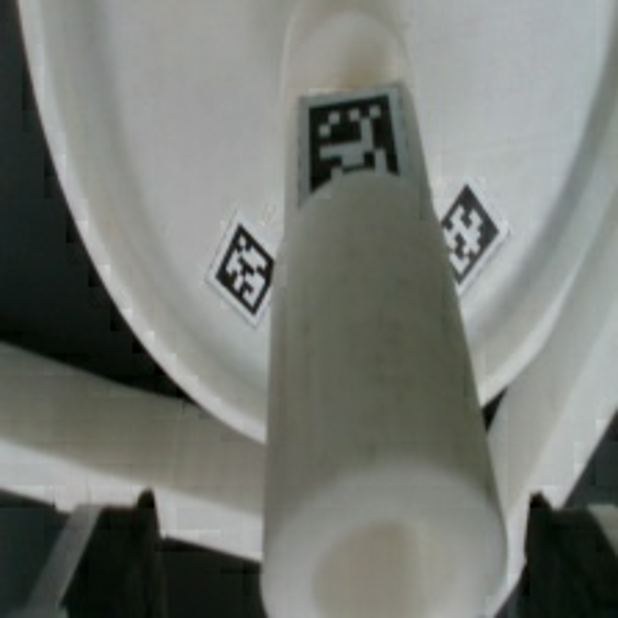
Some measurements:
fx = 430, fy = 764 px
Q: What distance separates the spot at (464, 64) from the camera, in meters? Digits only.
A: 0.146
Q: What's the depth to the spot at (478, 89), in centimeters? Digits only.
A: 15.0
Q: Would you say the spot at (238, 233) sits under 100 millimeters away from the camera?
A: no
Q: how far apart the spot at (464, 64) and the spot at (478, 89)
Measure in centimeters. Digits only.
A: 0.8
